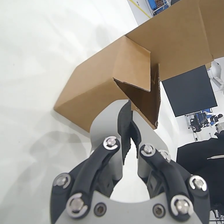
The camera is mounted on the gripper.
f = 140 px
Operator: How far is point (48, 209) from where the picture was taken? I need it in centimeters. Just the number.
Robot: 12.0
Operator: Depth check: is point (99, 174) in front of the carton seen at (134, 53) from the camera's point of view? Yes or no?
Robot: yes
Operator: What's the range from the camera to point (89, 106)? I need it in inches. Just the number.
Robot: 5.7
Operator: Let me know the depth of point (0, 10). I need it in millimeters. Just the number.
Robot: 140
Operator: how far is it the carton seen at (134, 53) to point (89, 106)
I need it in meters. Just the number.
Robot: 0.075
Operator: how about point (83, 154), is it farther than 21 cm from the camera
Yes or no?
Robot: no
